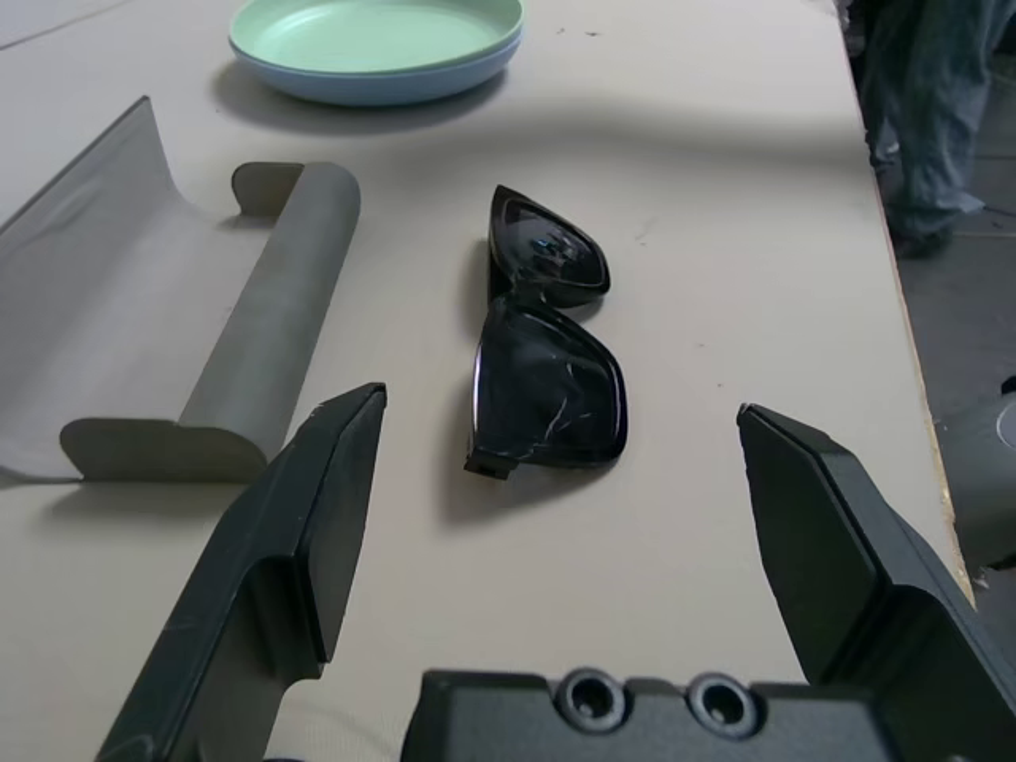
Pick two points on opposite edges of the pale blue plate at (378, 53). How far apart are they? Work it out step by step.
Actual size ≈ 16.4 cm
Edges: (235, 53), (513, 53)
Apparent size = 513 − 235 = 278 px
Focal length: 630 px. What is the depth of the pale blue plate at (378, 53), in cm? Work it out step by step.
Distance = focal length × actual size ÷ apparent size = 630 × 16.4 ÷ 278 = 37.2 cm
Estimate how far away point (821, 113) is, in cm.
37.4
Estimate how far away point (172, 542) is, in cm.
16.9
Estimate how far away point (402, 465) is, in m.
0.19
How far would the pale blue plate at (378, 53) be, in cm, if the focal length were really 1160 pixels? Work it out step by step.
Distance = focal length × actual size ÷ apparent size = 1160 × 16.4 ÷ 278 = 68.4 cm
